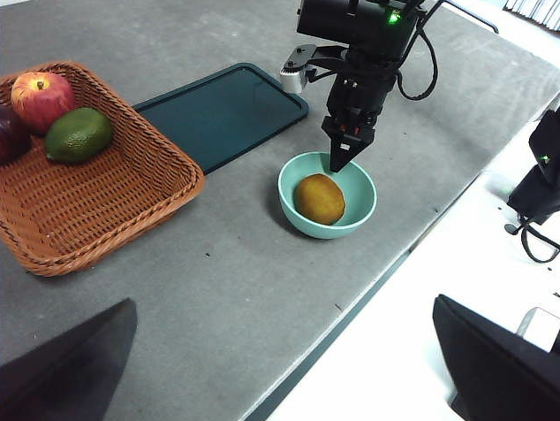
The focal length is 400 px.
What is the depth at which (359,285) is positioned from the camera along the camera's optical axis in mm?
464

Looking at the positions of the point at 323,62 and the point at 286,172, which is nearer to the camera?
the point at 323,62

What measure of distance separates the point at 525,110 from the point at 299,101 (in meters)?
0.449

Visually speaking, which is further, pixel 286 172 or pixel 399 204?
pixel 399 204

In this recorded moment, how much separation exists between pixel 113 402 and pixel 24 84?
370mm

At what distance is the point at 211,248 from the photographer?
0.465 m

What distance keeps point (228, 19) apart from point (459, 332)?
825 mm

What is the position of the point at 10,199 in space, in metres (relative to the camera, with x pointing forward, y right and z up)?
(0.444, -0.294, 0.012)

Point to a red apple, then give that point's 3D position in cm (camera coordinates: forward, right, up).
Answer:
(37,96), at (47.0, -28.0, 13.1)

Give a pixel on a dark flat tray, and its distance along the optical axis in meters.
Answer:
(218, 112), 0.617 meters

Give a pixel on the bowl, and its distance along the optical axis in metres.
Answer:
[359, 210], 0.490 metres

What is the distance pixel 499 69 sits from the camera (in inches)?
33.41

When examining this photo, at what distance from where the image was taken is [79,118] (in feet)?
1.561

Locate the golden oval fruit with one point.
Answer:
(319, 197)

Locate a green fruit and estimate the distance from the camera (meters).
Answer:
(78, 135), 0.468 meters

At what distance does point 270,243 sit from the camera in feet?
1.582

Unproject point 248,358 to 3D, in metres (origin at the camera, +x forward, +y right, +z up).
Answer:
(0.393, -0.031, -0.145)

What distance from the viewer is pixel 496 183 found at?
61.1 centimetres

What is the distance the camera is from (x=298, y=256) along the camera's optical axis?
0.477m

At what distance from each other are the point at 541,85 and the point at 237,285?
31.28 inches

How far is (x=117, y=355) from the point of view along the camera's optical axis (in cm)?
11.1

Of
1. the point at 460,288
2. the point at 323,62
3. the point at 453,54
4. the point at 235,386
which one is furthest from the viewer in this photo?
the point at 453,54
